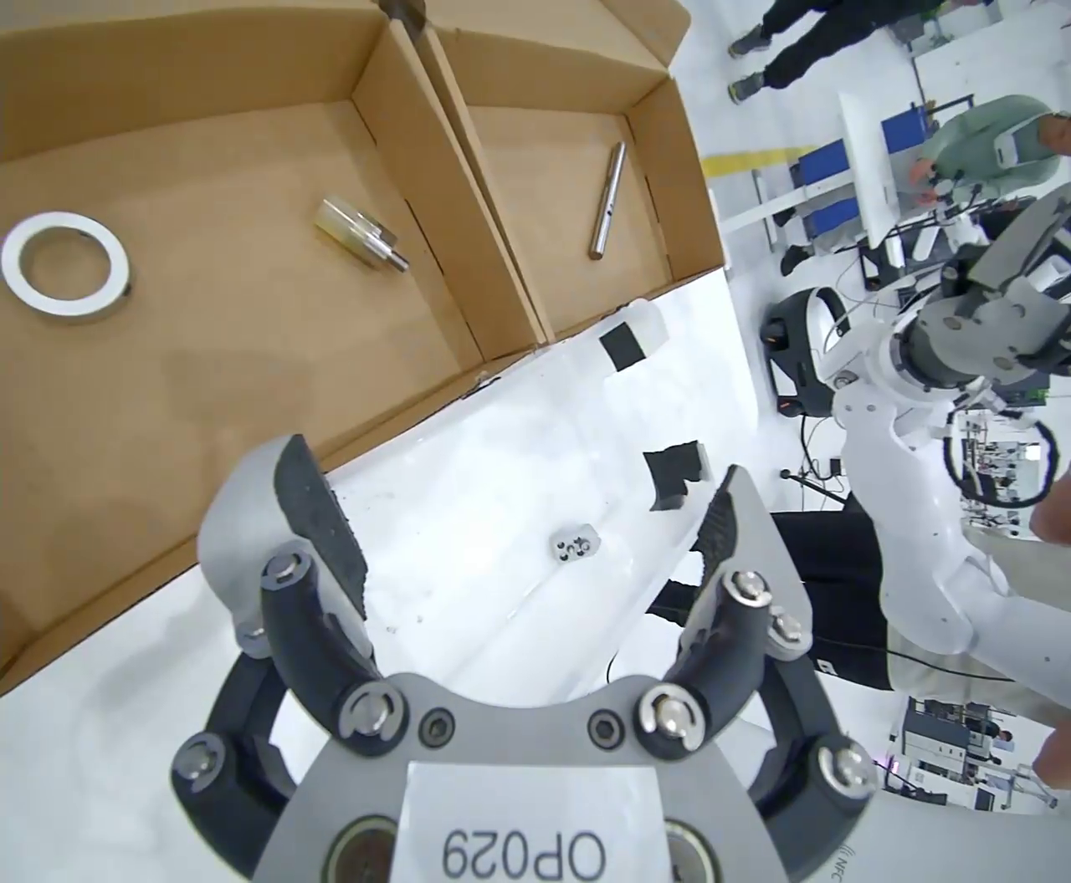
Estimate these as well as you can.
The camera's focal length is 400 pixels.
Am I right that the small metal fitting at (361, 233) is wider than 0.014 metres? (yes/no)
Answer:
Yes.
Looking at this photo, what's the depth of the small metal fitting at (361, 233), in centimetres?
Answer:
The small metal fitting at (361, 233) sits about 25 centimetres away.
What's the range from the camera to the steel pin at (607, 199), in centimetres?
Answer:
Its depth is about 41 centimetres.
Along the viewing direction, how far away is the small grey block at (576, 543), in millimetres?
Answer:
Its depth is about 351 millimetres.
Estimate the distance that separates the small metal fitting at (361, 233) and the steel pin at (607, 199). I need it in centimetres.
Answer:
About 28 centimetres apart.
